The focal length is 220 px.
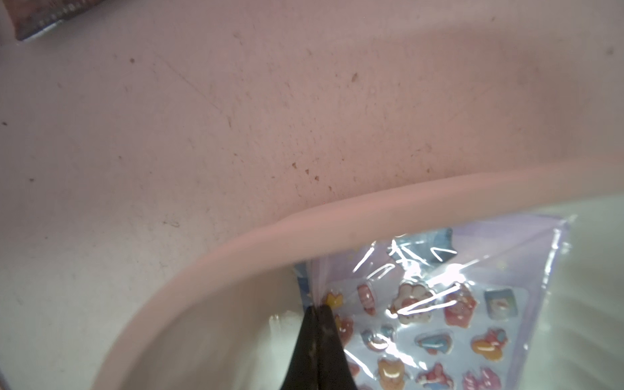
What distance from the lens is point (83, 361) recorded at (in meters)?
0.12

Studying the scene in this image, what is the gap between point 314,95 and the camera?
9.3cm

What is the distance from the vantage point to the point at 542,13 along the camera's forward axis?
0.282 feet

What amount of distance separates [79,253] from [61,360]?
0.06 metres

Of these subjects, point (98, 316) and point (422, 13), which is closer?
point (422, 13)

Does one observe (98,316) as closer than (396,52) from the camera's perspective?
No

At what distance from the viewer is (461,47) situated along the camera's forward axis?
0.09 metres

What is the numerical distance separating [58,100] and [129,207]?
0.163 ft

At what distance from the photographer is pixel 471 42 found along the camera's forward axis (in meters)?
0.09

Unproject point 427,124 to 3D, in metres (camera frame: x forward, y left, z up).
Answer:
(0.093, -0.049, 0.028)

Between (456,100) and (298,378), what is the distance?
4.27 inches

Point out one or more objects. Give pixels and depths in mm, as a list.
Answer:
- top purple sticker sheet [444,309]: 103 mm

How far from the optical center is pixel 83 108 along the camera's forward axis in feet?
0.31

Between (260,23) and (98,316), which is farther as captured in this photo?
(98,316)

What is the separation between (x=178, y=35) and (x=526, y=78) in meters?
0.14

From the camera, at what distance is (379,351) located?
0.356 ft

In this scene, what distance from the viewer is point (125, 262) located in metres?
0.11

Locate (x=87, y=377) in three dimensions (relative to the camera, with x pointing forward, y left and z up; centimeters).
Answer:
(11.7, 11.6, -8.8)
